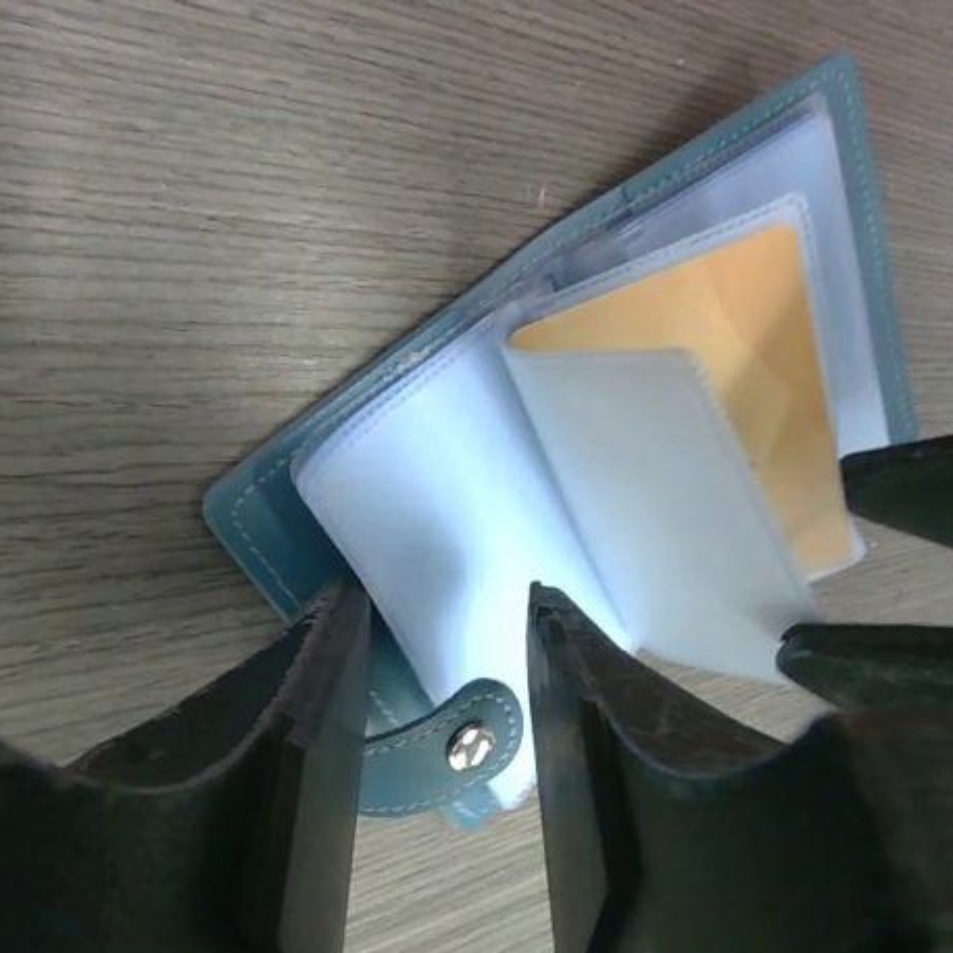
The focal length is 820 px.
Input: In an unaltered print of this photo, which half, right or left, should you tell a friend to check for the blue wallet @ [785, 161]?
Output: right
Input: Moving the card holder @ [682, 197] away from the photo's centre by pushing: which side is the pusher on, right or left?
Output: left
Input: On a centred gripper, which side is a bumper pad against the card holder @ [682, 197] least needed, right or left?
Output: left
